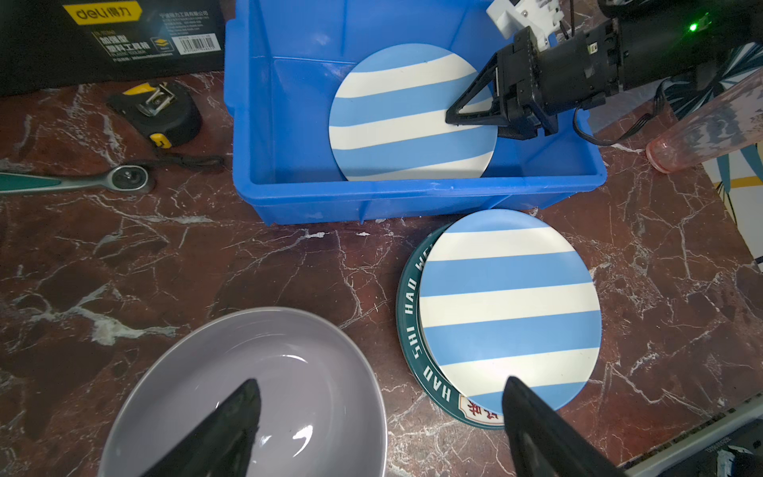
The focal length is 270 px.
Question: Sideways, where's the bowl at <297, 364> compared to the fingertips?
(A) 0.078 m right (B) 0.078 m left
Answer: B

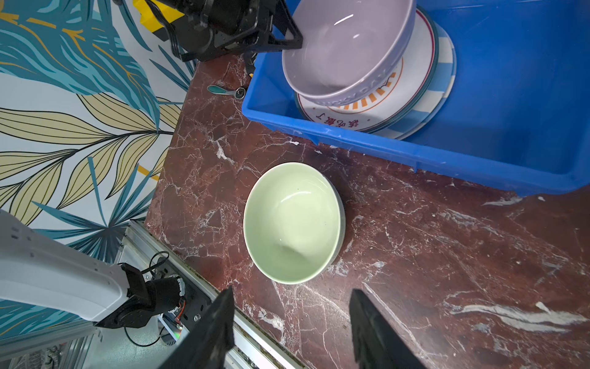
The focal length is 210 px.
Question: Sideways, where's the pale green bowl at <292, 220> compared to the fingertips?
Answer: 0.008 m right

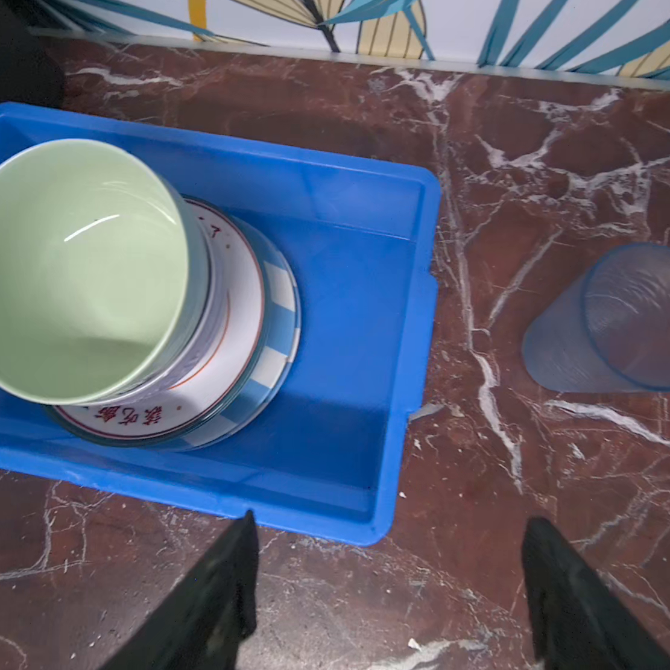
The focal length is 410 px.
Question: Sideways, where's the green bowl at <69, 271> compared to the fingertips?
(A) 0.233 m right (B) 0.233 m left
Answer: B

